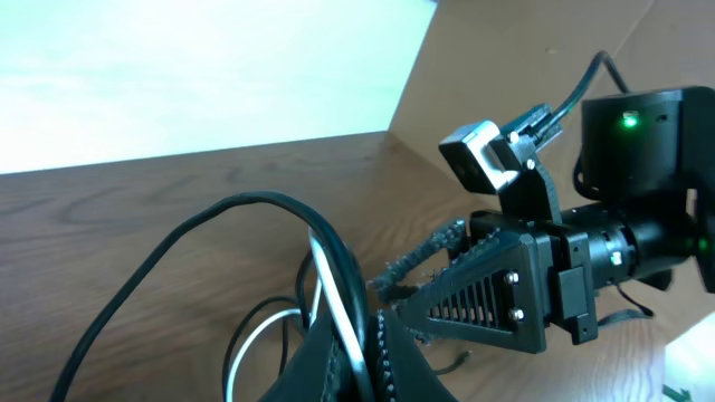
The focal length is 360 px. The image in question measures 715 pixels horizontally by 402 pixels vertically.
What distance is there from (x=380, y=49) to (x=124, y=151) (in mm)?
571

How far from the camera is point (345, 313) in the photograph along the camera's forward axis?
0.083 meters

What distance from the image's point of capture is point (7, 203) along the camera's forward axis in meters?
0.432

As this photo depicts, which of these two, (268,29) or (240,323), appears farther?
(268,29)

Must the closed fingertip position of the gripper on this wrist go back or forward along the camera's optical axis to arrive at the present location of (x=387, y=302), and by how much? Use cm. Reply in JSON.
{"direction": "forward", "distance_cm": 13.9}

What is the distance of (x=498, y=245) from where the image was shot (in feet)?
0.646

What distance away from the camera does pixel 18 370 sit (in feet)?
1.013

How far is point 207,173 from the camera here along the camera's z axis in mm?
615

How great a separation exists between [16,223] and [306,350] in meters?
0.519

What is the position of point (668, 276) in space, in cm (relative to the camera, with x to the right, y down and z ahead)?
(20.6, 5.0, 24.0)

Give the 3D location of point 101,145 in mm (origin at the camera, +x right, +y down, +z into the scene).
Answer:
(-382, -82, 529)

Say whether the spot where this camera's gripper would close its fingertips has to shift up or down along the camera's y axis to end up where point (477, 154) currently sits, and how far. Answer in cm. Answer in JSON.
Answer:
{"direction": "up", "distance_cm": 6.1}

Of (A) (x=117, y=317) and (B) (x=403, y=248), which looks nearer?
(A) (x=117, y=317)

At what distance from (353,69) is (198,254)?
1.767 ft

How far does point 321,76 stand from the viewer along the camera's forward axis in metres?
0.759

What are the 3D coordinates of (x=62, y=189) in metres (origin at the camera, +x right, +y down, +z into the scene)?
(-0.398, -0.016, 0.479)

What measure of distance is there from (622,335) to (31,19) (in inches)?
39.66

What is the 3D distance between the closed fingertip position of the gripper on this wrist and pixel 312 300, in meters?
0.402

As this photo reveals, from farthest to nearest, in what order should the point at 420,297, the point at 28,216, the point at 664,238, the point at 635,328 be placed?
1. the point at 635,328
2. the point at 28,216
3. the point at 664,238
4. the point at 420,297

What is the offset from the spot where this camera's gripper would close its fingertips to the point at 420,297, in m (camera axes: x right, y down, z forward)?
(0.034, 0.019, 0.102)

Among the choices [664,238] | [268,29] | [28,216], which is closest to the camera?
[664,238]

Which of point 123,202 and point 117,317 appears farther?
point 123,202

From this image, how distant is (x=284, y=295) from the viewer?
18.54 inches

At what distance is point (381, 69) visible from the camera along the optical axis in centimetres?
88.8

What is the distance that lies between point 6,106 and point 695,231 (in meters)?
0.681

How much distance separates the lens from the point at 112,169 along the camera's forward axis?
21.36 inches

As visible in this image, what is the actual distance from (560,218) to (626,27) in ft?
2.204
